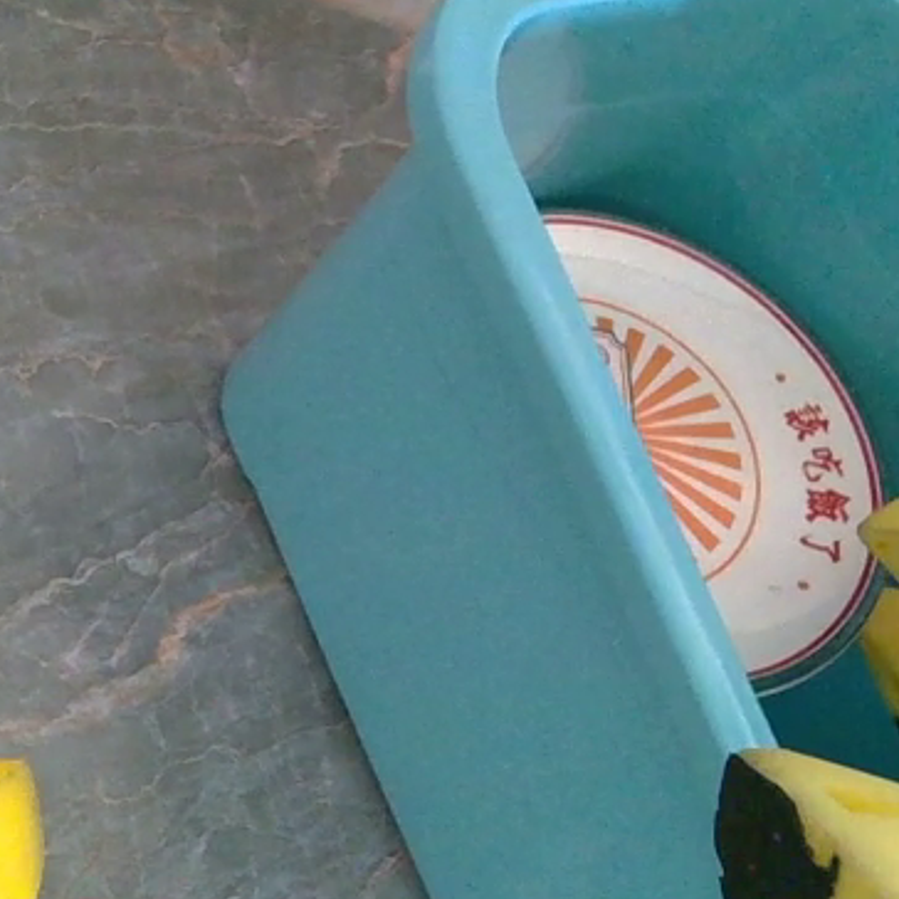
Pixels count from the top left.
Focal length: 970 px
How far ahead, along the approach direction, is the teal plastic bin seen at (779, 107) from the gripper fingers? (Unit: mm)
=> 269 millimetres
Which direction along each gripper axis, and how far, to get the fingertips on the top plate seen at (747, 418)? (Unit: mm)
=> 126 millimetres right, 64 millimetres down and 235 millimetres forward
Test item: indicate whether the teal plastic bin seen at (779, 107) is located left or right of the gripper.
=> right
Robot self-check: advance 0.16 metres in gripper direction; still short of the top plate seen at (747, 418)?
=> yes
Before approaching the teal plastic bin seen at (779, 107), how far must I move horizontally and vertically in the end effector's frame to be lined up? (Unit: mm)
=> 132 millimetres right and 33 millimetres up
